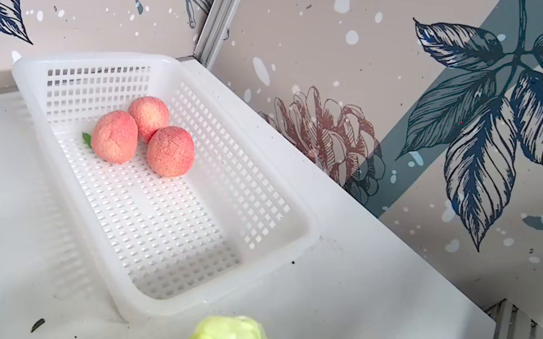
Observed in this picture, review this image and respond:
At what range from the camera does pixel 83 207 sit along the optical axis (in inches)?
12.03

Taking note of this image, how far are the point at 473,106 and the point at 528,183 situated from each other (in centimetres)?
13.4

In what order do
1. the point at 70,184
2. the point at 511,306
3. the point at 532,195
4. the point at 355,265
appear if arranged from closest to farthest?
the point at 70,184 < the point at 355,265 < the point at 532,195 < the point at 511,306

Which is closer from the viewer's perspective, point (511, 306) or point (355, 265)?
point (355, 265)

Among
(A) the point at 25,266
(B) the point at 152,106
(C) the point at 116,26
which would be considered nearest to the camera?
(A) the point at 25,266

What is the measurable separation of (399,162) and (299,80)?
0.24 metres

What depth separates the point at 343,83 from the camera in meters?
0.80

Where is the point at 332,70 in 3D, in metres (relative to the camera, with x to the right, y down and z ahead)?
(0.105, -0.181, 0.798)

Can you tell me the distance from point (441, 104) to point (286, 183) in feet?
1.20

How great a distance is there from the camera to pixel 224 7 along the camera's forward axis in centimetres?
85.4

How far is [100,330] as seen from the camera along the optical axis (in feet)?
1.13

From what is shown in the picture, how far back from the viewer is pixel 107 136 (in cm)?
45.7

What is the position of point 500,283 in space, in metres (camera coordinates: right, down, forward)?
(0.366, 0.181, 0.777)

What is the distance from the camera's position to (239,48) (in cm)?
88.2

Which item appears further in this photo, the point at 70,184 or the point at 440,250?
the point at 440,250

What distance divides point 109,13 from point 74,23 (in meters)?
0.08

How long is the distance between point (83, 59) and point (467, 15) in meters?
0.58

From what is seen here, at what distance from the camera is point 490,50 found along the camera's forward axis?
684 mm

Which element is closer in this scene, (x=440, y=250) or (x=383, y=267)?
(x=383, y=267)

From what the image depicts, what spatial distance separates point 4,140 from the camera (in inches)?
16.80

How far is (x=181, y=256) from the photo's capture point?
457 mm

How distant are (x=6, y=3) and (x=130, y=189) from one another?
0.32 meters

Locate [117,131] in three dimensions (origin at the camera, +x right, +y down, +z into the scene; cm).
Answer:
(-20.2, -4.7, 46.0)
